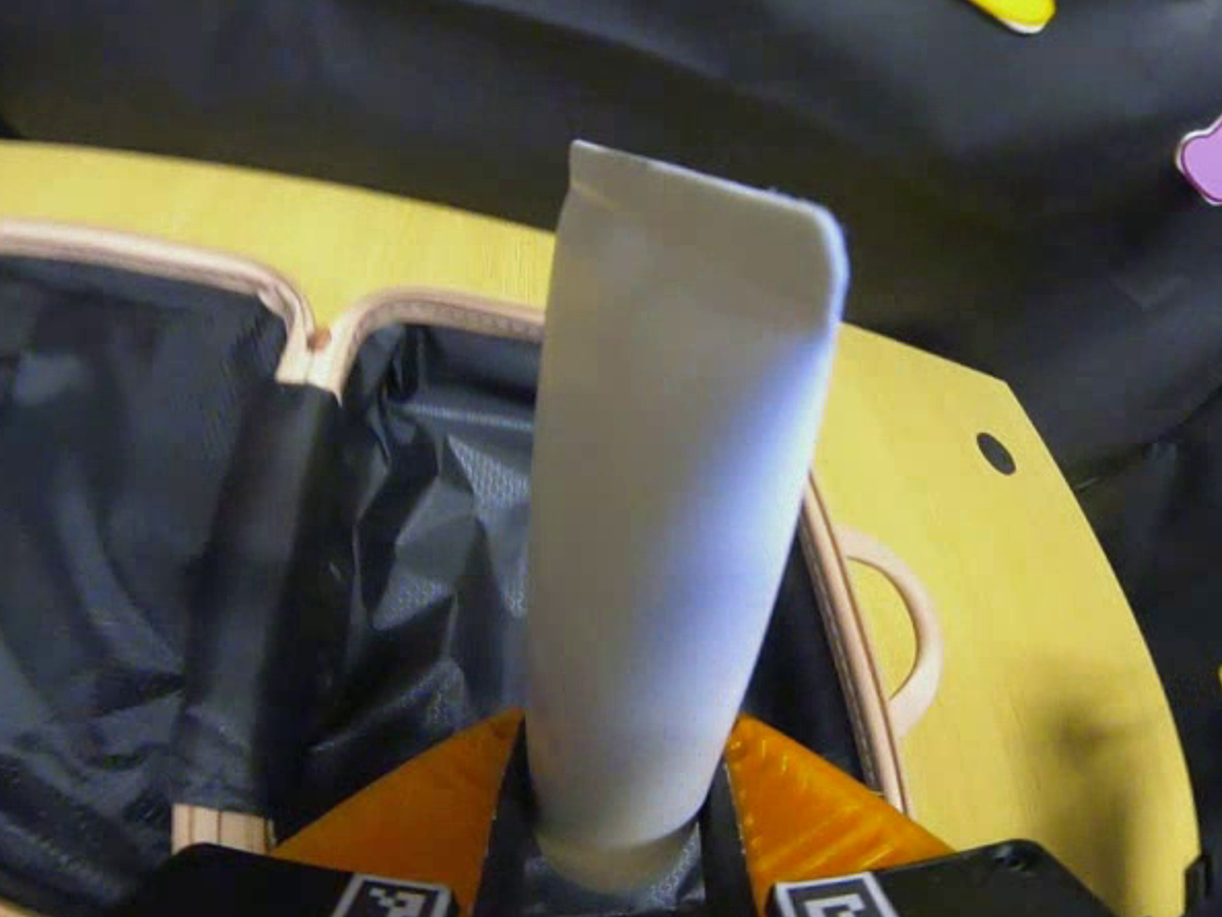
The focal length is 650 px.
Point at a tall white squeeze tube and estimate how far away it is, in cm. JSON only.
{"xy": [699, 279], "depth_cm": 6.2}
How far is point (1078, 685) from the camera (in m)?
0.376
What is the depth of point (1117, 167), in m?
0.414
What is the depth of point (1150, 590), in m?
0.680
